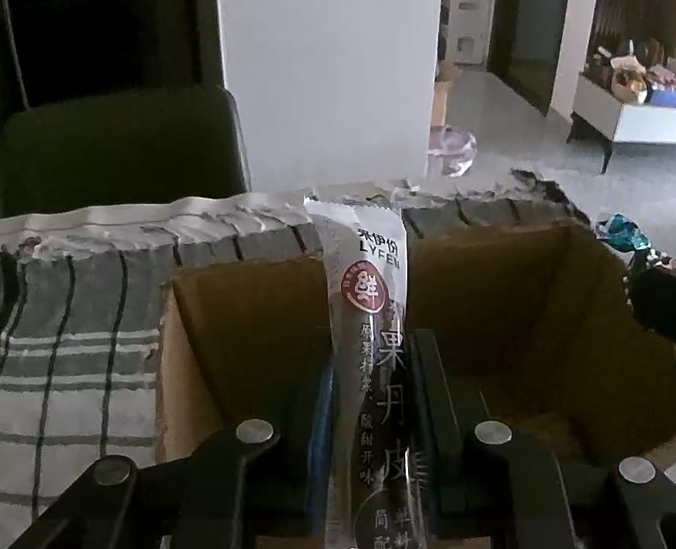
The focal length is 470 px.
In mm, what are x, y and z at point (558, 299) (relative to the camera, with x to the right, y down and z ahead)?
(139, 19, 277)

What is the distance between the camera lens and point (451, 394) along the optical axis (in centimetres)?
9.3

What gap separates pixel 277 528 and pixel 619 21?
2607 mm

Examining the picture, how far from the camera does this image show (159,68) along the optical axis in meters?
1.29

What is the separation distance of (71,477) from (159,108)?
0.44m

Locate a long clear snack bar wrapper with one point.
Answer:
(375, 409)

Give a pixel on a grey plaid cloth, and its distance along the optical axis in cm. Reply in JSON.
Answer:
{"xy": [55, 363], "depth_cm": 35.6}

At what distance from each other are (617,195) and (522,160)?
1.615ft

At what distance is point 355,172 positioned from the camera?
1.42 m

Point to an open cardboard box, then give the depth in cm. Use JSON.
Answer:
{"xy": [540, 309], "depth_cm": 29.2}

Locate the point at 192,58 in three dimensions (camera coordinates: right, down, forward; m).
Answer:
(-0.431, -0.609, 1.221)

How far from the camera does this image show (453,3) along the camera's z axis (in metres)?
2.86

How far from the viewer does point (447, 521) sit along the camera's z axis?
6.7 centimetres

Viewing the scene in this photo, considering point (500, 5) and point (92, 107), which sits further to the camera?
point (500, 5)

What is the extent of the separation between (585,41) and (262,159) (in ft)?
5.88

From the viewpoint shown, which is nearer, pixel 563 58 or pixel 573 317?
pixel 573 317

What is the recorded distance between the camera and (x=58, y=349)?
0.37 m

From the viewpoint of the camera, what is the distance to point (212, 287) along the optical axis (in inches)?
8.85

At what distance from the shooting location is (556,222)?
25.0 cm

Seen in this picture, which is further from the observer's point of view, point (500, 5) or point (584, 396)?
point (500, 5)
